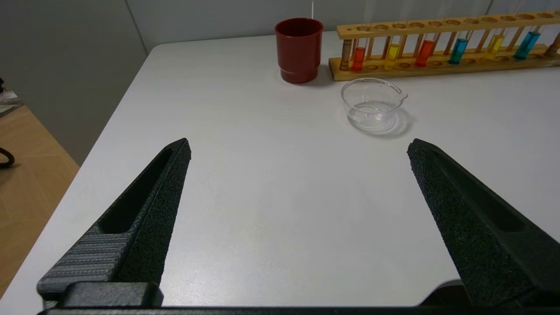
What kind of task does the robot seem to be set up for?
Handling lab items on a table

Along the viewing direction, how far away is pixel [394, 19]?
650 millimeters

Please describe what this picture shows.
Two dark gripper fingers reach over a white table holding a dark red cup, a clear glass dish and a wooden rack of tubes with colored contents.

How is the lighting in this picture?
Somewhat dim, but clear enough

